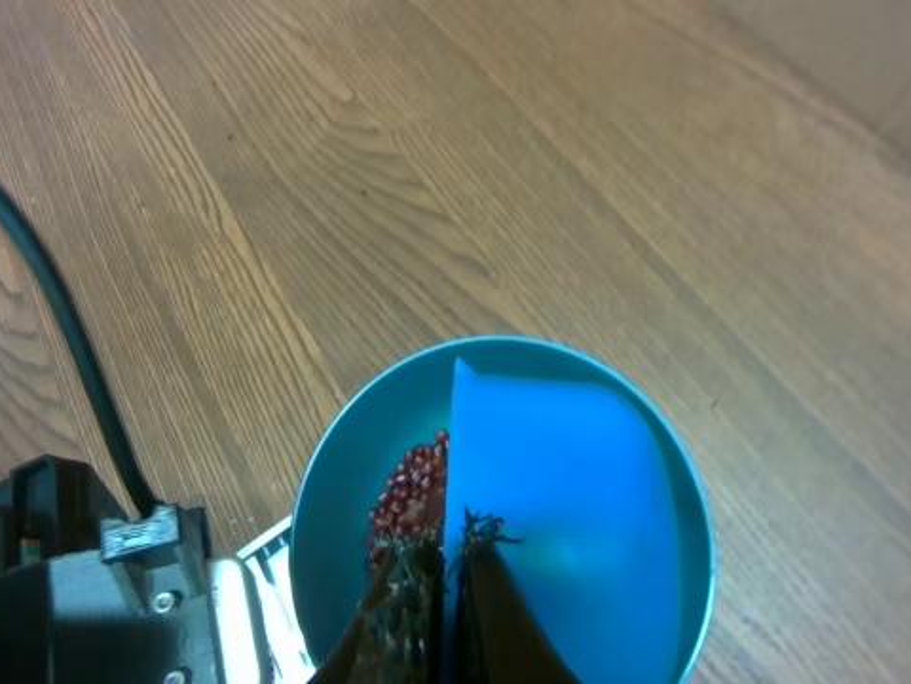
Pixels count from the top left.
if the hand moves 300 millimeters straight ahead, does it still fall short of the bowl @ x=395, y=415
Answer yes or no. No
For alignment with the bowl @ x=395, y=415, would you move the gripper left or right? Left
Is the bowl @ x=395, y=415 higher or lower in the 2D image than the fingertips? Higher
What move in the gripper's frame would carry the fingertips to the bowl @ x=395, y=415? 32 millimeters left; 84 millimeters down; 181 millimeters forward
